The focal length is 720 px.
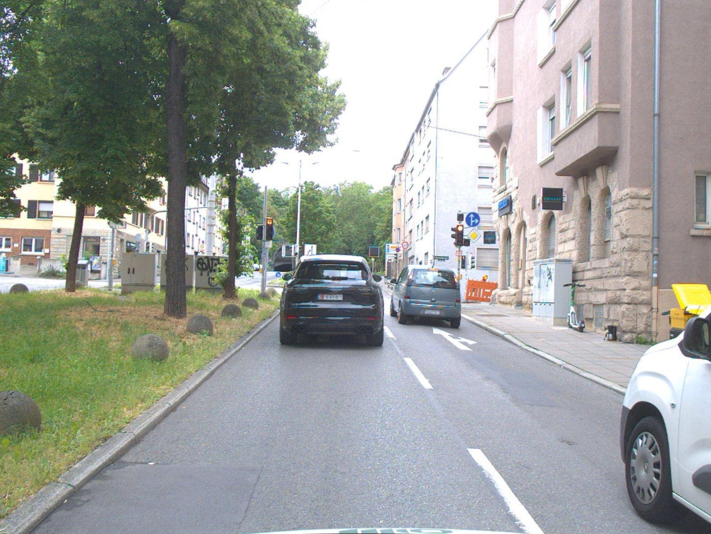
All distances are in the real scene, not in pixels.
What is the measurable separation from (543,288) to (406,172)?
176 feet

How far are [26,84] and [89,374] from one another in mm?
10211

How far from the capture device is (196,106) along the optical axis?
55.5 feet

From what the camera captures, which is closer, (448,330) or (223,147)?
(448,330)

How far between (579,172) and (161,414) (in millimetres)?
16117

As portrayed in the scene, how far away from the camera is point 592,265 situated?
18.9 m

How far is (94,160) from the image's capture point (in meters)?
14.9

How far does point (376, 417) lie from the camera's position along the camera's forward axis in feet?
23.8

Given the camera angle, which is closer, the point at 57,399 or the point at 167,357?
the point at 57,399

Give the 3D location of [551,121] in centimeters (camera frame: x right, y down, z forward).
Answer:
(657, -465, 2398)

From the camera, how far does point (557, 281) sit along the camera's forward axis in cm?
1996

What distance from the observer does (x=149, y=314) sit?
48.8ft

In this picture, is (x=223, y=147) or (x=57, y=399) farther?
(x=223, y=147)

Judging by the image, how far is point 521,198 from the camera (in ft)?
87.2

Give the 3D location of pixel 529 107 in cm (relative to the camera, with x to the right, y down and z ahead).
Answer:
(628, -548, 2593)

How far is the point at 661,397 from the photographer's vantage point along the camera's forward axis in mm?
4681

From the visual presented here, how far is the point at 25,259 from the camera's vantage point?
2429 inches

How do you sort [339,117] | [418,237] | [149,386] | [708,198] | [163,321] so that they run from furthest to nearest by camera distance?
[418,237], [339,117], [708,198], [163,321], [149,386]

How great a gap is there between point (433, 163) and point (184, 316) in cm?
3973

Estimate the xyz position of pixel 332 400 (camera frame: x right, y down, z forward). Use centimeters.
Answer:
(-26, 144, 816)

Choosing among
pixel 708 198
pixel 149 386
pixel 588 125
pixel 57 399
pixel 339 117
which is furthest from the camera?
pixel 339 117

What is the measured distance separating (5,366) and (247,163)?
13.3 metres

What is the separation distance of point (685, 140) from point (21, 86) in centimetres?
1487
